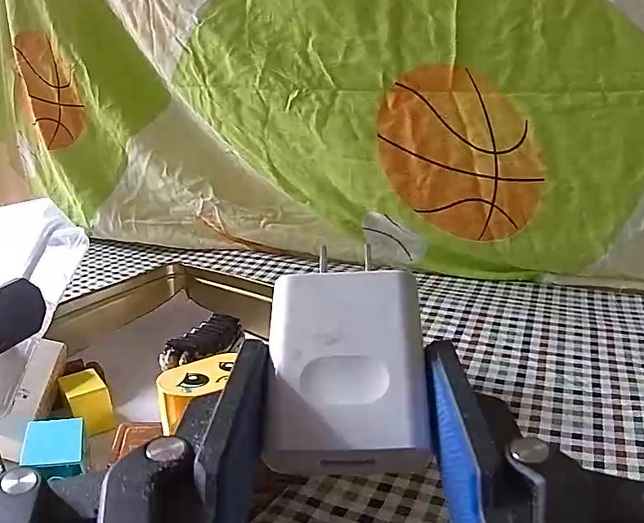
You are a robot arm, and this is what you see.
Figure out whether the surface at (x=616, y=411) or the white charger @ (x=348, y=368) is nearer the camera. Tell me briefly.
The white charger @ (x=348, y=368), by the look of it.
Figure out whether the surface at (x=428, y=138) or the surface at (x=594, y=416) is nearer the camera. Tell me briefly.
The surface at (x=594, y=416), by the look of it.
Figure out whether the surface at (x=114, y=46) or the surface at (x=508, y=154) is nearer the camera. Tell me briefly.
The surface at (x=508, y=154), by the look of it.
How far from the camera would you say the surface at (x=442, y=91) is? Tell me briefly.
It's about 419 mm away.
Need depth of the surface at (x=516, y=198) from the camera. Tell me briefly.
About 426 mm from the camera.
